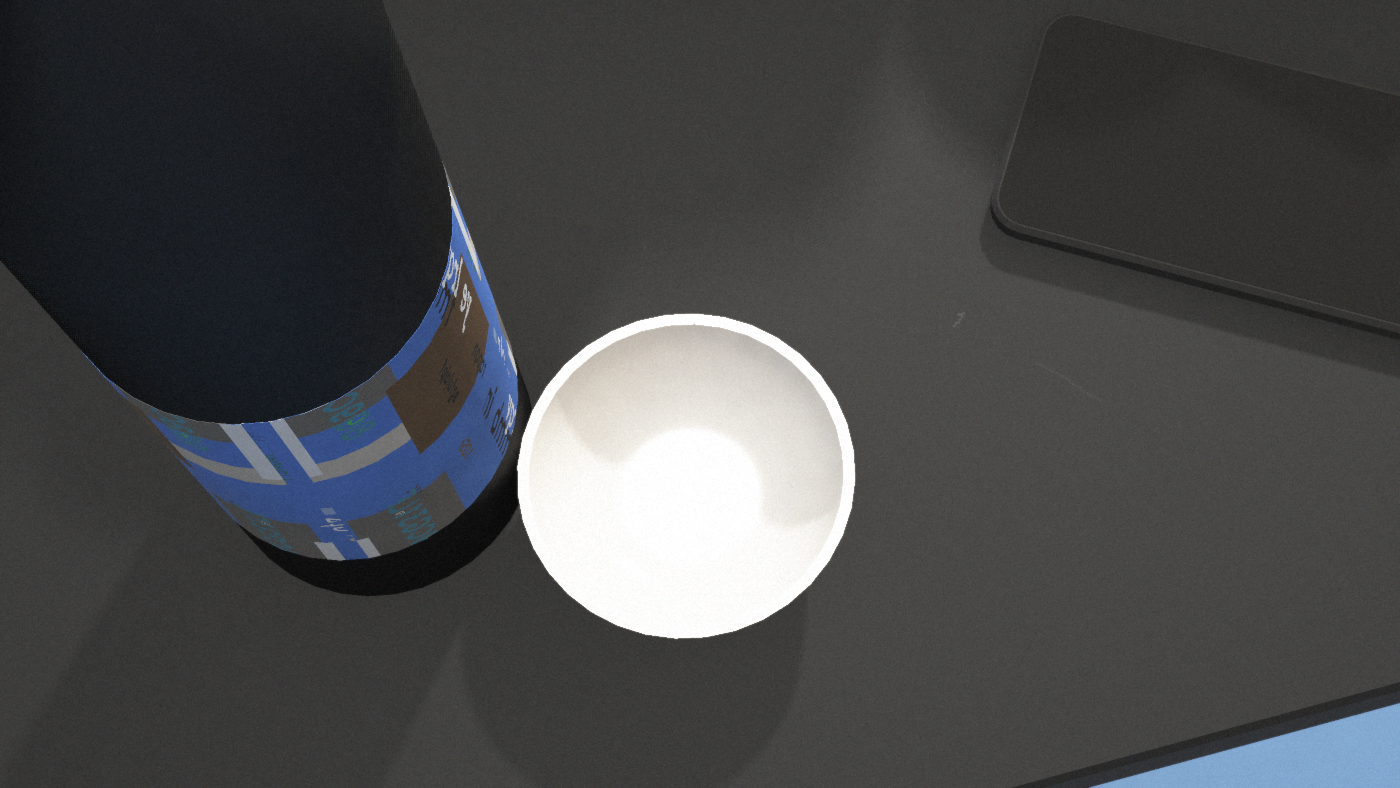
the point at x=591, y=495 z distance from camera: 64 cm
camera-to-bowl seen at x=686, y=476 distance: 64 cm
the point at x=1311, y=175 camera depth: 65 cm
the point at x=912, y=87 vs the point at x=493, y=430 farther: the point at x=912, y=87
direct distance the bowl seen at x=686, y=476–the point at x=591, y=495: 3 cm
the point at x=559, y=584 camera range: 61 cm
